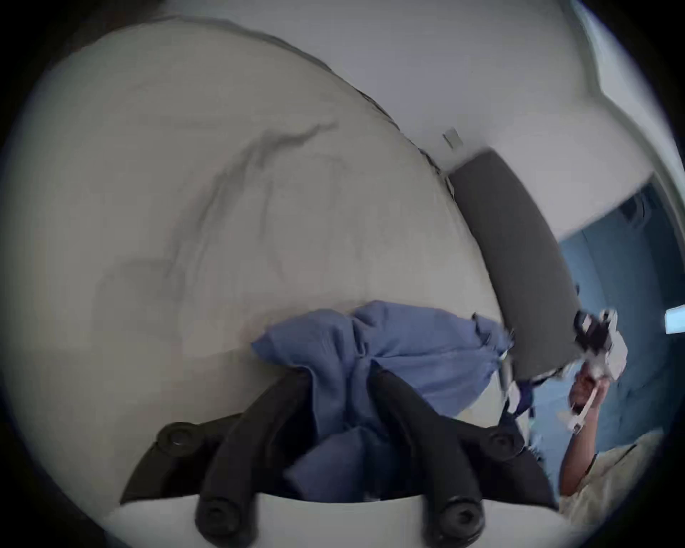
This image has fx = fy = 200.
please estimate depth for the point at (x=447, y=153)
The depth is 46.7 in.
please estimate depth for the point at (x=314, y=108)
The depth is 9.5 in.
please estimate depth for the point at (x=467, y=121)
The depth is 36.5 in.
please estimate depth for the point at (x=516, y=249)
The depth is 34.5 in.
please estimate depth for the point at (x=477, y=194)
The depth is 44.0 in.
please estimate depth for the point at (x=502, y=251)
The depth is 37.3 in.
